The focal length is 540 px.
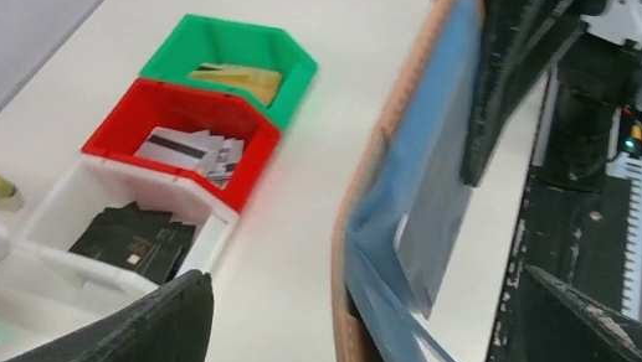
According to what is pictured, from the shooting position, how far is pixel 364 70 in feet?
2.42

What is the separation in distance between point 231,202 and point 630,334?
51.9cm

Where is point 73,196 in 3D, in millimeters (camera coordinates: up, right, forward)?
(-17, -261, 595)

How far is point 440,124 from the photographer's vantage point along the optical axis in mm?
130

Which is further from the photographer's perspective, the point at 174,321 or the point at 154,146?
the point at 154,146

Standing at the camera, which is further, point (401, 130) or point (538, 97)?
point (538, 97)

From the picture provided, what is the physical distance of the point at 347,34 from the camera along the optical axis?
2.575ft

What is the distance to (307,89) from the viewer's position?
727mm

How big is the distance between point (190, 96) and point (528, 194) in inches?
15.86

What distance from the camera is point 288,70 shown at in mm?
722

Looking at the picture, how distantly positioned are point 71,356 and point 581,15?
0.19m

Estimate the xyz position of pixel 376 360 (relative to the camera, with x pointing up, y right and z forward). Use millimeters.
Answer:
(-38, 12, 112)

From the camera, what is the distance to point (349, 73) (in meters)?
0.74

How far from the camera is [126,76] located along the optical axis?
793mm

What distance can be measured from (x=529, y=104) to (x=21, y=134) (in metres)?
0.66

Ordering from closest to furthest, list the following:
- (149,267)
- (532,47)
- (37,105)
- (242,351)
1. (532,47)
2. (242,351)
3. (149,267)
4. (37,105)

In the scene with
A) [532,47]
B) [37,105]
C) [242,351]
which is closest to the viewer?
[532,47]

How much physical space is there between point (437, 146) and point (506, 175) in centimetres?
51.2

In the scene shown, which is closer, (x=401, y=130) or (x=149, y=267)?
(x=401, y=130)

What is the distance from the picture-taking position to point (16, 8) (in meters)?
0.81

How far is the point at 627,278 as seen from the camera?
506 millimetres

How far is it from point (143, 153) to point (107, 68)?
0.21m

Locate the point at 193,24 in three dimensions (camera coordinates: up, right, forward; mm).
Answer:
(201, -162, 719)
